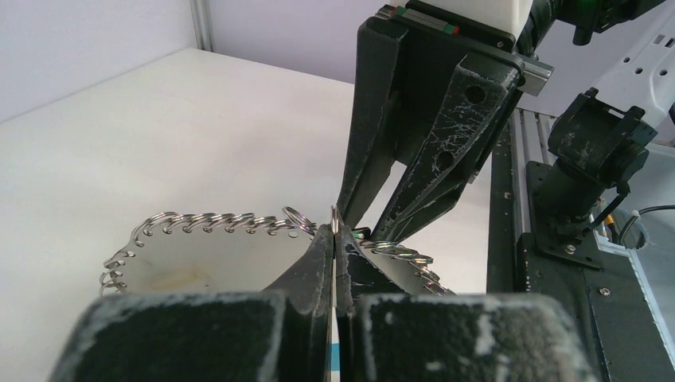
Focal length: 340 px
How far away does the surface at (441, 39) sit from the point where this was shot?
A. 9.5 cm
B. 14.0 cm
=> B
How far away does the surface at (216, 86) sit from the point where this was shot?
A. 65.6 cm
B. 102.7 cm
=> A
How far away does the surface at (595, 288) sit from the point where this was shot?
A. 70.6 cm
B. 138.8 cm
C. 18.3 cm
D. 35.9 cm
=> D
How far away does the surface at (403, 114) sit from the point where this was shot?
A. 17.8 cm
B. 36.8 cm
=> A
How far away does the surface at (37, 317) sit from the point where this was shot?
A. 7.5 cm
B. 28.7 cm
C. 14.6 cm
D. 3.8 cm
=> B
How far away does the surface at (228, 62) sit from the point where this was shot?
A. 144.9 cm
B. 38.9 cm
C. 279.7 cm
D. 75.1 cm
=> D
